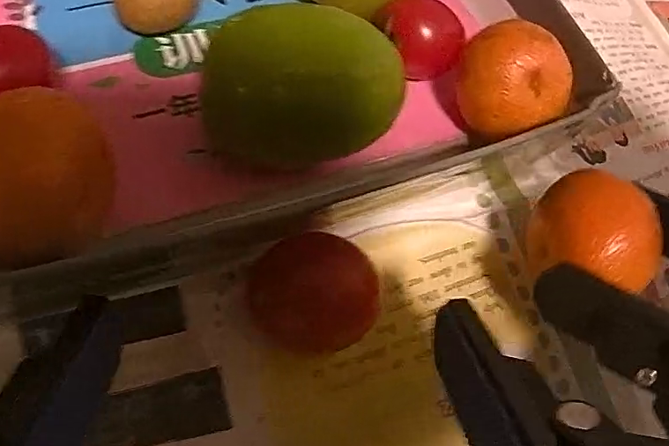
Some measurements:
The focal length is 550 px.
is the red tomato at pixel (310,293) over 2 cm wide
A) Yes
B) No

A)

